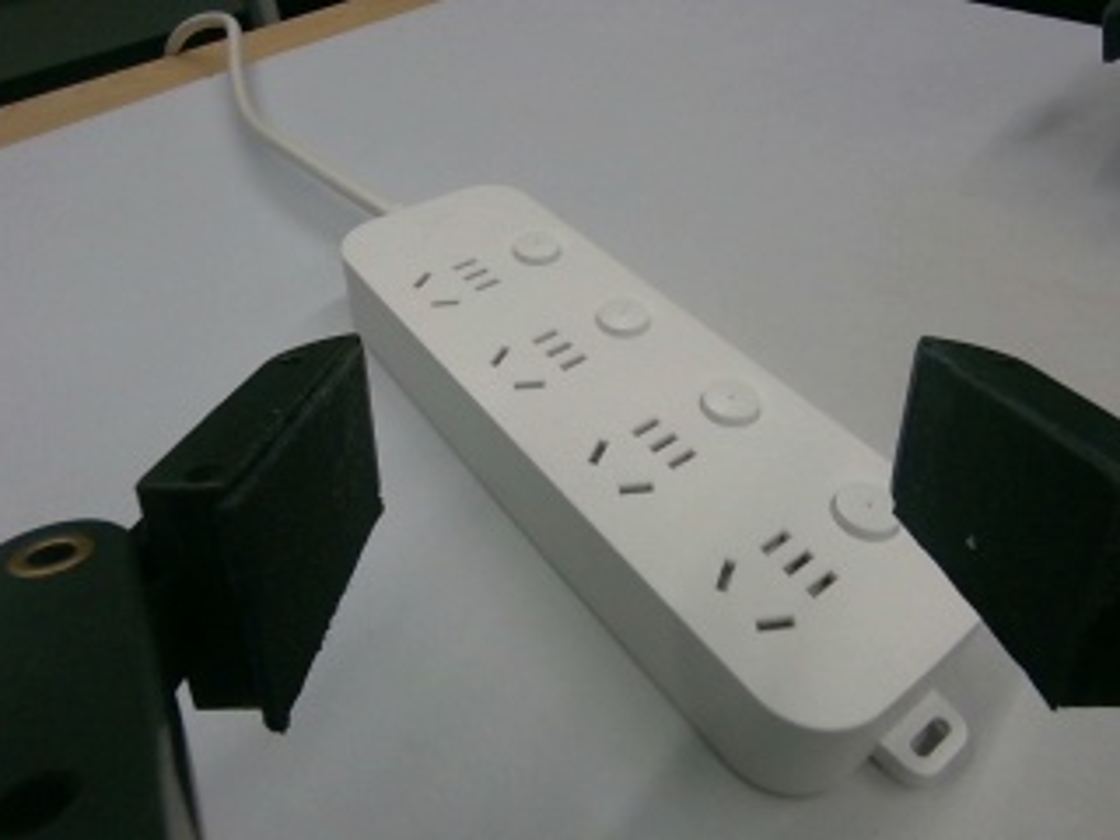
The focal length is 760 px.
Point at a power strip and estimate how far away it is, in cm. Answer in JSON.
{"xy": [691, 491], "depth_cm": 17.1}
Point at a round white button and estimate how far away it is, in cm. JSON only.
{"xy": [866, 516], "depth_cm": 16.7}
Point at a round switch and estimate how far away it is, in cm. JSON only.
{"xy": [624, 316], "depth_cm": 21.3}
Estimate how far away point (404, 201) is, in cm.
31.8
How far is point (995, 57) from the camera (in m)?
0.448
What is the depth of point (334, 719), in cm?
16.4
